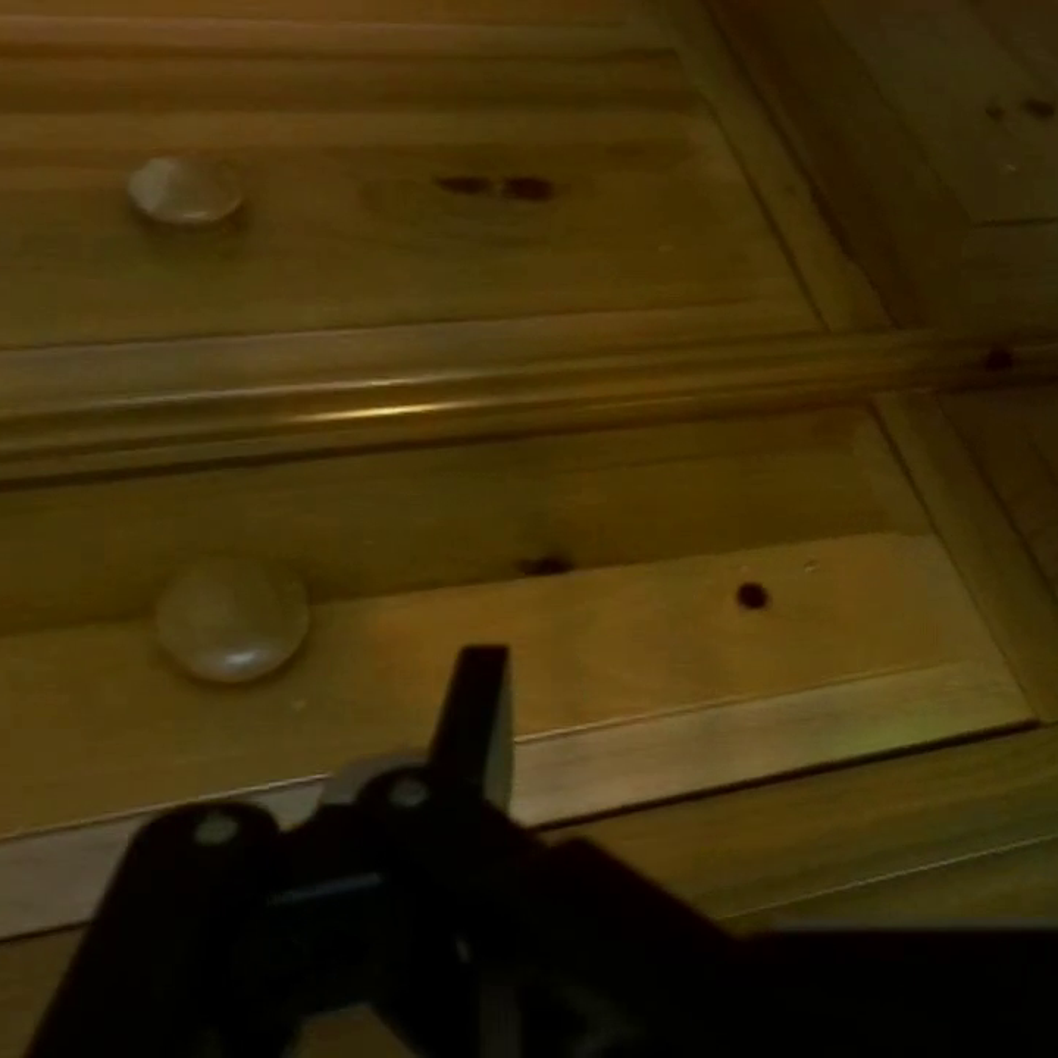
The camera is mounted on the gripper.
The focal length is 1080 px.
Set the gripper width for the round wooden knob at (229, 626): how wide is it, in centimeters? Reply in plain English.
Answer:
The real width of the round wooden knob at (229, 626) is roughly 4.5 cm.
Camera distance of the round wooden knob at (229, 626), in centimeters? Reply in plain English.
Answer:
From where the picture was taken, the round wooden knob at (229, 626) is about 32.2 cm away.
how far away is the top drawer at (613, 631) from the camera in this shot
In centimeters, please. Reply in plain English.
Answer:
The top drawer at (613, 631) is at a depth of 36.5 cm.
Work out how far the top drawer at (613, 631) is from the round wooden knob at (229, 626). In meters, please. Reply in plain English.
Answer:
The direct distance between the top drawer at (613, 631) and the round wooden knob at (229, 626) works out to 0.123 m.
